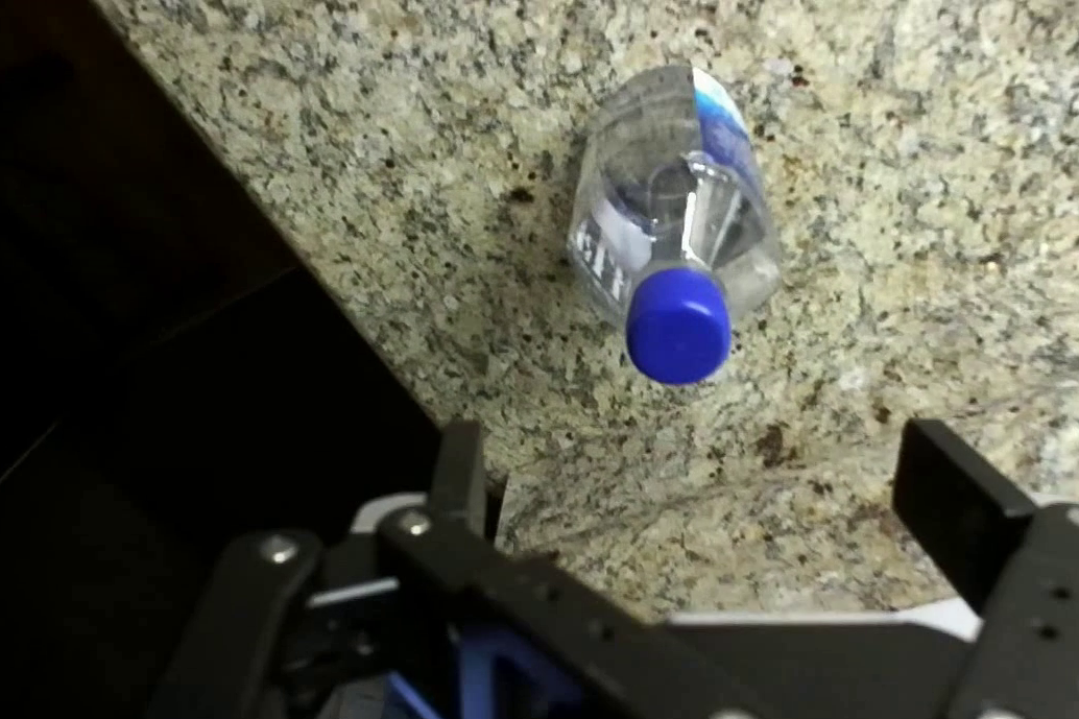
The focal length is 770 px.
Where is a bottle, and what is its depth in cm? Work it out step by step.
Location: (676, 230)
Opposite edges: (570, 252), (765, 203)
Span in the image = sqrt((765 - 570)^2 + (252 - 203)^2) = 201 px
Real span: about 6.7 cm
Depth = focal length * real span / span in the image = 770 * 6.7 / 201 = 25.7 cm
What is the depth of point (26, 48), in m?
1.247
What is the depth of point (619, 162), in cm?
26.6
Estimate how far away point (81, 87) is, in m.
1.275
